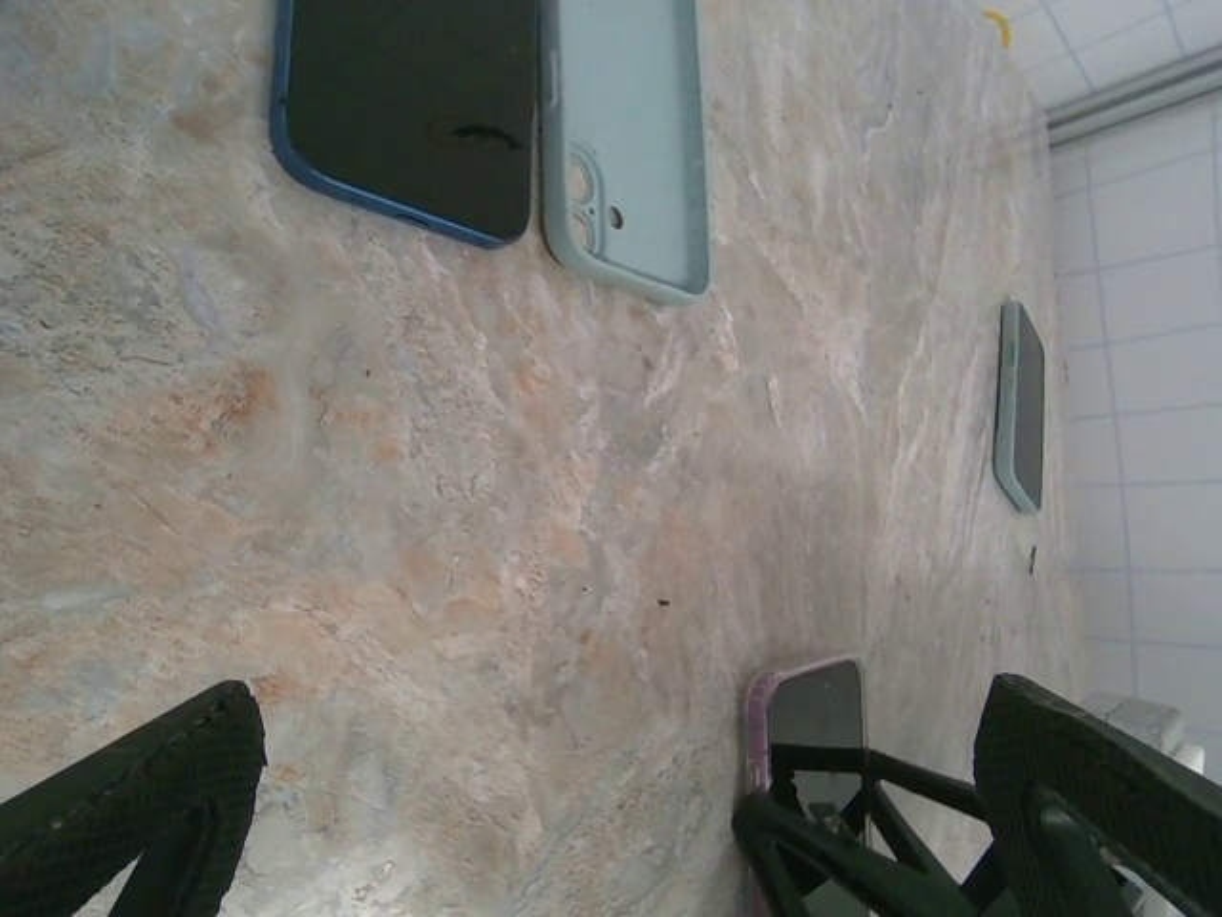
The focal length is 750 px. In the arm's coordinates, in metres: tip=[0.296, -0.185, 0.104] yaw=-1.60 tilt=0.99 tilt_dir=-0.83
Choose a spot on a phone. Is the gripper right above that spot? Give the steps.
Phone: at (401, 96)
Spot straight below the gripper: (288, 661)
Gap right in the image ≈ 0.016 m
Gap up in the image ≈ 0.137 m
Image right, in the arm's axes = (cos(yaw), sin(yaw)) = (cos(-1.60), sin(-1.60)) = (-0.029, -1.000)
Image up, in the arm's axes = (-sin(yaw), cos(yaw)) = (1.000, -0.029)
Move = gap right * image right + gap up * image up = 0.016 * (-0.029, -1.000) + 0.137 * (1.000, -0.029) = (0.137, -0.020) m
New position = tip + move = (0.296, -0.185) + (0.137, -0.020) = (0.433, -0.205) m
Length of the move = sqrt(0.137^2 + (-0.020)^2) = 0.138 m
Lined up (within 0.02 m)? 0.138 >= 0.02, so no
